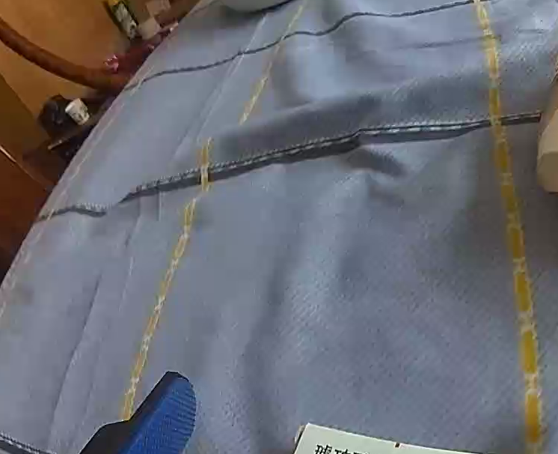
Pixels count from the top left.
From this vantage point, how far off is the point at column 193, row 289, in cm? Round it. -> I'd say 20 centimeters.
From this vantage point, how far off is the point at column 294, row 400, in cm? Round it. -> I'd say 14 centimeters.
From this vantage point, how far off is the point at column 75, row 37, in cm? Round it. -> I'd say 194 centimeters.
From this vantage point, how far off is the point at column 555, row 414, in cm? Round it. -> I'd say 10 centimeters.
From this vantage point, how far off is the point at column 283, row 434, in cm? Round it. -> I'd say 14 centimeters.
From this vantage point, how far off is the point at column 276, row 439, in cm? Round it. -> I'd say 14 centimeters.
